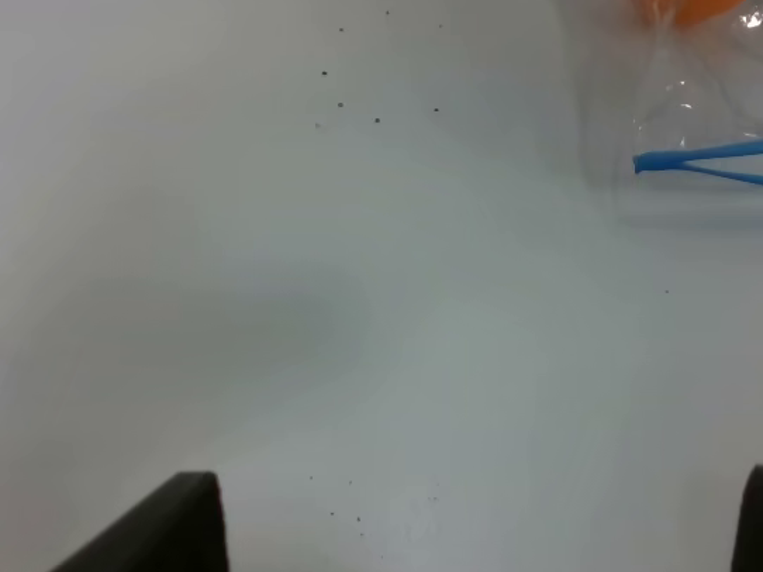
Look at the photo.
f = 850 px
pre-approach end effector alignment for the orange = Right 9 centimeters / up 6 centimeters.
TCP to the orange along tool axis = 27 centimeters.
